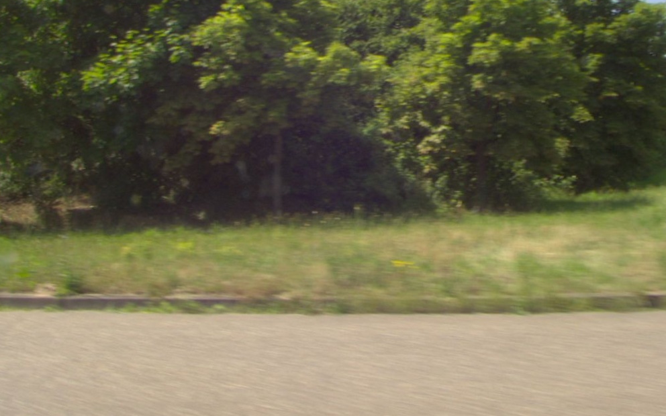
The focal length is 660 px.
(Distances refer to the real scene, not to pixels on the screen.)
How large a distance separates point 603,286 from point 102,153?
1231cm

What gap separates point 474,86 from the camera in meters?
17.7

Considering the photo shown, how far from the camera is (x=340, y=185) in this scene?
19666 millimetres

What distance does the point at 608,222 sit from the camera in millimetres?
15089

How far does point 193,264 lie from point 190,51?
8.08 m

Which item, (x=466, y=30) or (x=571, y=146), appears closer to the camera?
(x=466, y=30)

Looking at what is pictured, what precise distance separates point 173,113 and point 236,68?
2.20 m

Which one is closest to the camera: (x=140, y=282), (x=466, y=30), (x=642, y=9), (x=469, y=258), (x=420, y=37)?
(x=140, y=282)

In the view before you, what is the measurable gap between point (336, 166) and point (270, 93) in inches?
236

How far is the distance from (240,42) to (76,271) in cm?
715

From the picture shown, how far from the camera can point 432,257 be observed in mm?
8172

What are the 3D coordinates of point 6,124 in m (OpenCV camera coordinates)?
(-8.33, -2.07, 16.80)

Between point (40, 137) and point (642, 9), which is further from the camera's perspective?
point (642, 9)

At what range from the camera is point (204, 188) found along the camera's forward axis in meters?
18.7

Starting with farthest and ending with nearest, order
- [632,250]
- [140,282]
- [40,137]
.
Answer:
[40,137] → [632,250] → [140,282]

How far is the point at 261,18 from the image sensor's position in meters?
14.1

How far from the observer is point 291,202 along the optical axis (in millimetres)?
18766

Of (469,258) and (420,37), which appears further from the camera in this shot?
(420,37)

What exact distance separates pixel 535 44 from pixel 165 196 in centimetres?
1057

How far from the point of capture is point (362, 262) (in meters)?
8.36

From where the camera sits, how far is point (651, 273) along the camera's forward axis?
7.84 m

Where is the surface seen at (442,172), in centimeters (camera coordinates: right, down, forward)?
(386, -123, 2321)

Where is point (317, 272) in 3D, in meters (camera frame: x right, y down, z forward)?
(-0.18, 0.72, 7.72)
